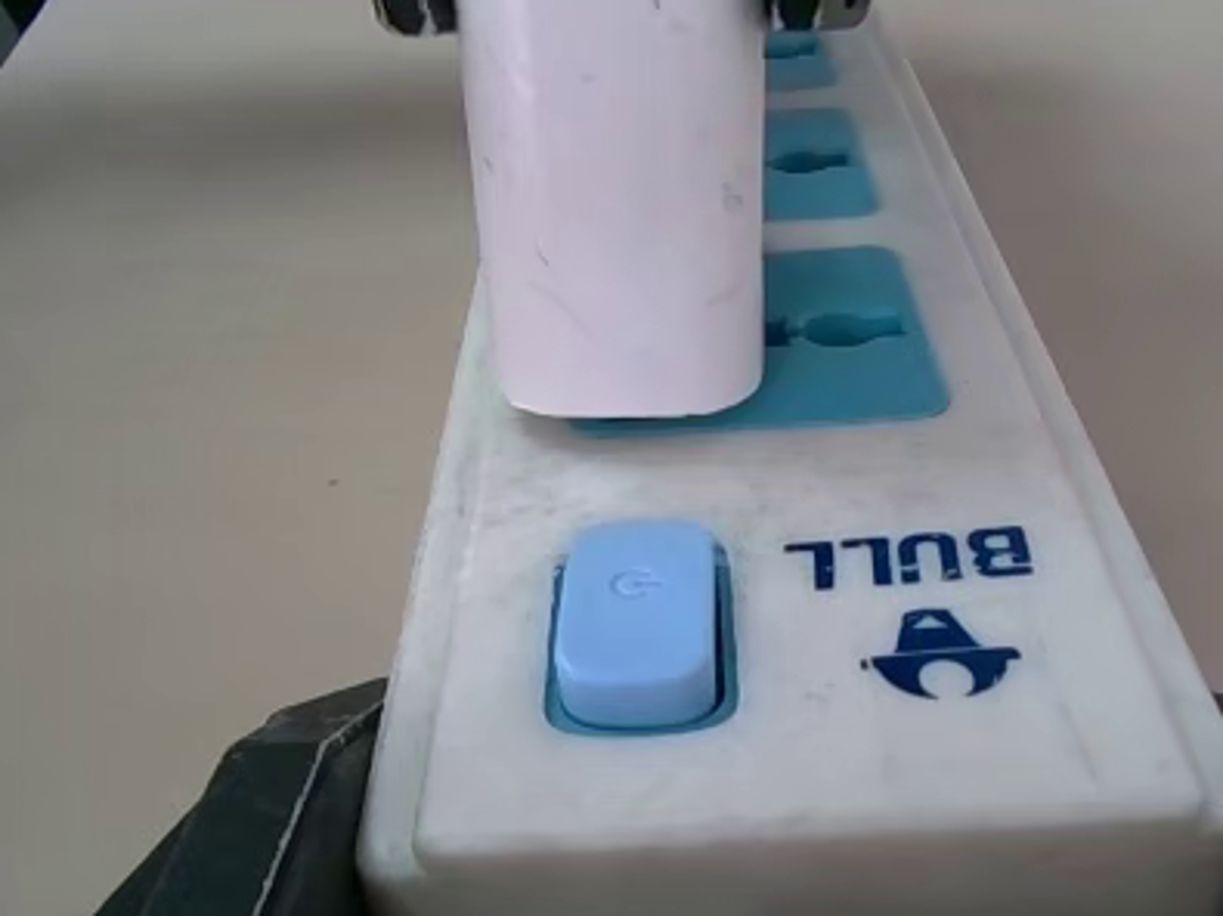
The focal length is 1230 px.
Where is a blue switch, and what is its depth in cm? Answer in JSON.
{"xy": [633, 663], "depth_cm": 7.6}
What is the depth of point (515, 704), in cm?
7.8
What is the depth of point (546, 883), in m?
0.071
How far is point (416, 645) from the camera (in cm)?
8.4
